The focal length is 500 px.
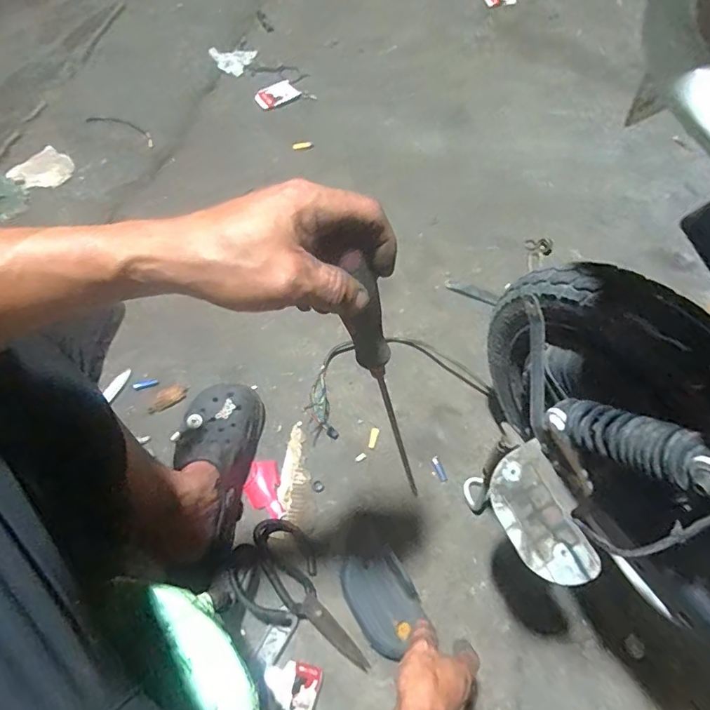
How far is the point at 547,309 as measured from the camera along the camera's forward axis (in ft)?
1.576

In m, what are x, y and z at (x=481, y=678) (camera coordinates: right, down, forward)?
(0.160, 0.409, 0.627)

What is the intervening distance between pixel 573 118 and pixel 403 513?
84.7cm

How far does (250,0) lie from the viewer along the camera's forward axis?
1.063m

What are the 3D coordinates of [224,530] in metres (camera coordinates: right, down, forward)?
(-0.173, 0.232, 0.656)

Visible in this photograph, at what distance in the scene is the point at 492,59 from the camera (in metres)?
1.049

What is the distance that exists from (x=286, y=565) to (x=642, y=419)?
0.470 metres

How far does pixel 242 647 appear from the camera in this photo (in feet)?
2.001

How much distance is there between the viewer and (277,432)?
72.3 cm

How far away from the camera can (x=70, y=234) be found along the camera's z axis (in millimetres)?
252

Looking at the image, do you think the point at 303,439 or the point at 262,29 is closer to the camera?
the point at 303,439

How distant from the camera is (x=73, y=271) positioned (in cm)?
24.6

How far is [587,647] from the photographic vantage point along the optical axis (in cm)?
64.9

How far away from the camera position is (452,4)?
3.637 ft

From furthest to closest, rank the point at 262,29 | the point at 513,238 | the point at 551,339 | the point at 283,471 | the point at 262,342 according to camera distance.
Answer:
1. the point at 262,29
2. the point at 513,238
3. the point at 262,342
4. the point at 283,471
5. the point at 551,339

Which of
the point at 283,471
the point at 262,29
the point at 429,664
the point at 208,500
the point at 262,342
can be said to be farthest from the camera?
the point at 262,29

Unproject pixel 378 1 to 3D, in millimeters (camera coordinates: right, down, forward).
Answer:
(51, -768, 1079)

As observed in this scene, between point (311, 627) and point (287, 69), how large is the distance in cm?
99.9

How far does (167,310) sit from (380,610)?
0.515 metres

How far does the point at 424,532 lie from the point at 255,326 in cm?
39.2

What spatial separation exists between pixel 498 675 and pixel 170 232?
65.9cm

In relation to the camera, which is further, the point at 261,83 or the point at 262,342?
the point at 261,83

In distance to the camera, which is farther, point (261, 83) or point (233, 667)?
point (261, 83)
